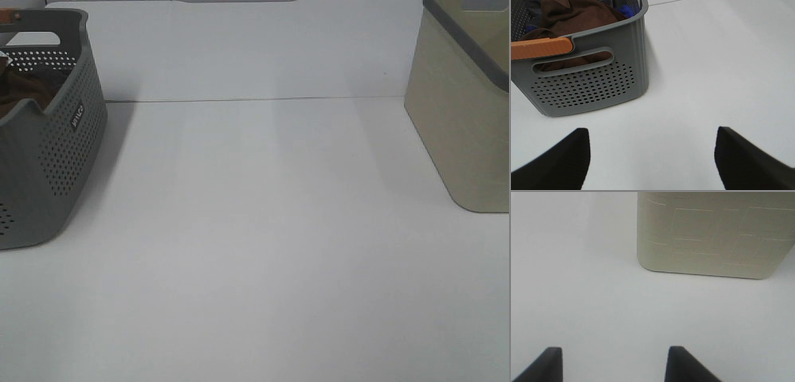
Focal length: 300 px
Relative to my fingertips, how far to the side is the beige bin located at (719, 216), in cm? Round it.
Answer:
13cm to the right
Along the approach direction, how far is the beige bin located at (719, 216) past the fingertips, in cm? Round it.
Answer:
25cm
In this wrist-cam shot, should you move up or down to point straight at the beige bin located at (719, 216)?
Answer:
up
